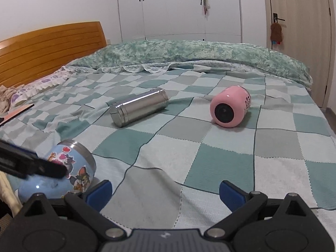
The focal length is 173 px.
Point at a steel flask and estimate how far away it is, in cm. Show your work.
Location: (138, 110)
Endpoints: (111, 118), (166, 93)
Size in pixels = √((166 - 111)² + (118 - 93)²) = 60 px
Physical size ≈ 15.7 cm
Distance = focal length · physical size / size in pixels = 173 · 15.7 / 60 = 45.3 cm
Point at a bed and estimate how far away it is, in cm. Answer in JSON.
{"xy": [212, 158], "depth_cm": 27.9}
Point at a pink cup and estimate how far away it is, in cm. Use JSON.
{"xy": [230, 105], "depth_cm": 33.9}
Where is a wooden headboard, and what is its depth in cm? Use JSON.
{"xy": [38, 45], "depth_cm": 109.5}
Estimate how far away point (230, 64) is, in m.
0.771
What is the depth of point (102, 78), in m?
0.912
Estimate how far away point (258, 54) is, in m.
0.739
